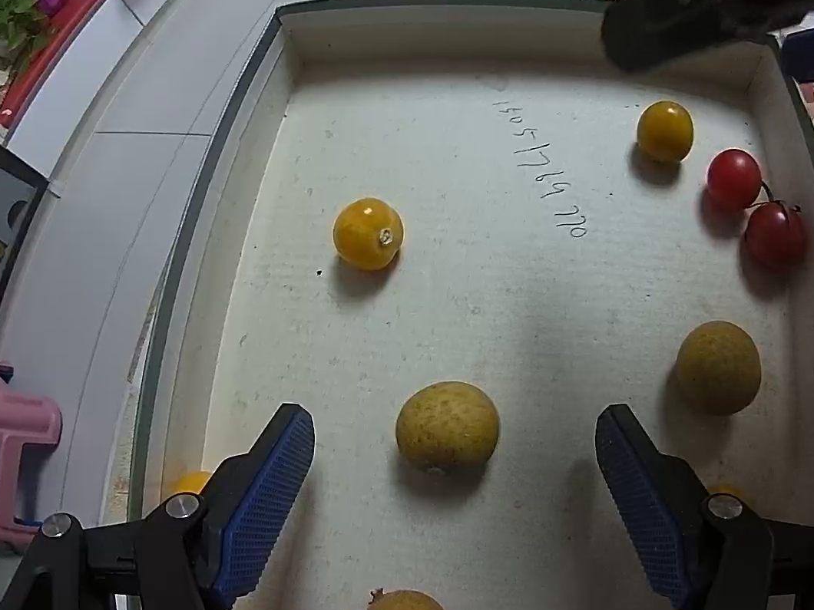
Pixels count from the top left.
Which is closer to the camera if you compare the yellow tomato seen at (369, 232) and the shallow white box seen at (296, 84)?
yellow tomato

Please work out how wide the yellow tomato seen at (369, 232) is. Give it in inches. Number only.
0.9

What's the minimum gripper opening that fits around the brown-yellow longan seen at (447, 425)? Give it in inches. Number only.
1.1

How far apart are the shallow white box seen at (296, 84) and the yellow tomato seen at (369, 232) in real space, point to point? Give it in inches. Number only.
3.9

